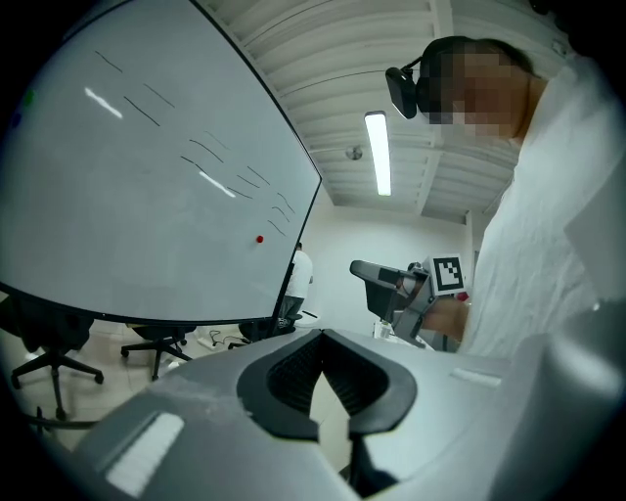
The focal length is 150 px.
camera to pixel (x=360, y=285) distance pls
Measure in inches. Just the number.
91.7
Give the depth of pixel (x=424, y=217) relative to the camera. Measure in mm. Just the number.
2345
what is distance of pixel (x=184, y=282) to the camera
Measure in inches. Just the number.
14.0
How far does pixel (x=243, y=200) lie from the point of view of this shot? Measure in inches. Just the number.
19.2
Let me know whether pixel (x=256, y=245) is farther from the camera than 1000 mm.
No.
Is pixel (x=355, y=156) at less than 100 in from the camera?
Yes.
